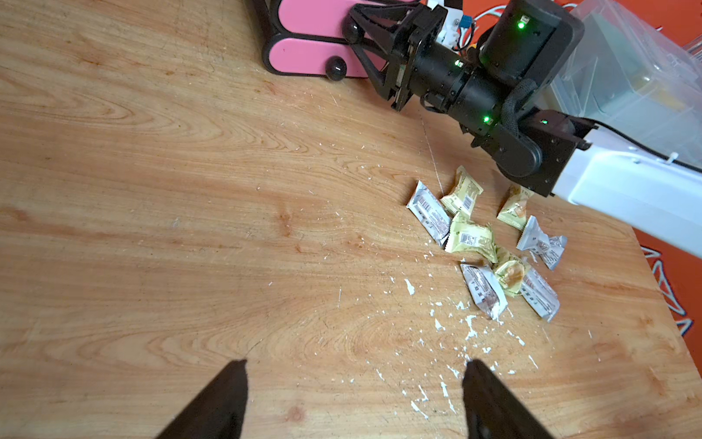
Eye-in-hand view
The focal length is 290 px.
Depth reading at the cookies @ column 470, row 238? Round it. Don't use digits.
=> Fifteen inches
Estimate how far the cookies @ column 470, row 238 lies from the spot at column 261, row 397 in the physical scene. Round it. Don't use digits.
=> Twelve inches
distance from camera to the spot at column 480, row 11? Round it. Don't use digits.
=> Twenty-one inches
Which of these is closer to the viewer: the spot at column 610, row 404 or the spot at column 284, row 359?
=> The spot at column 284, row 359
